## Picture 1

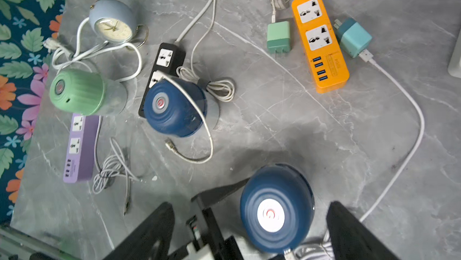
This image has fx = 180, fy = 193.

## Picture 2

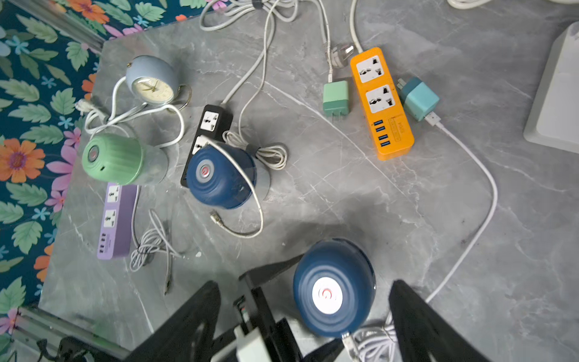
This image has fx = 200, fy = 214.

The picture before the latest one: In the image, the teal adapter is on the right.
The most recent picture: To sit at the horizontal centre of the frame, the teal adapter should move left.
